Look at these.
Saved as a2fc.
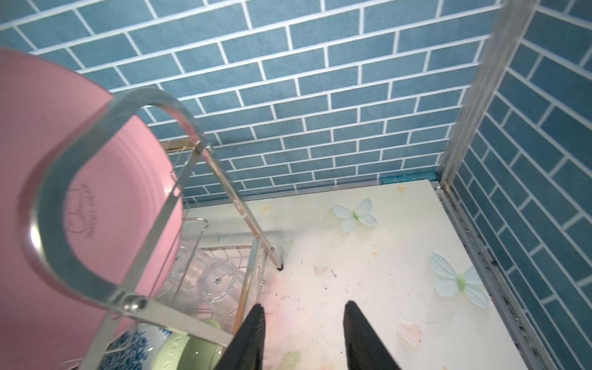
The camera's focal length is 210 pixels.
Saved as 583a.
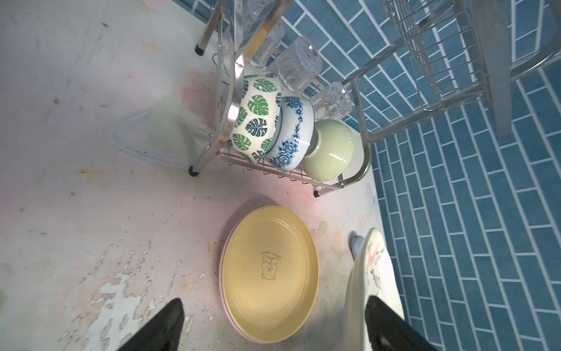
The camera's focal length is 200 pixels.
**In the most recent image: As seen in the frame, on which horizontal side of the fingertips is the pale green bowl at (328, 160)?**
right

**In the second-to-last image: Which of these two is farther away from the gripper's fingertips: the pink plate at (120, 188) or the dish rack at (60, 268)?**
the pink plate

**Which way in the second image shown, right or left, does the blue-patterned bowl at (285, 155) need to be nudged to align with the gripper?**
left

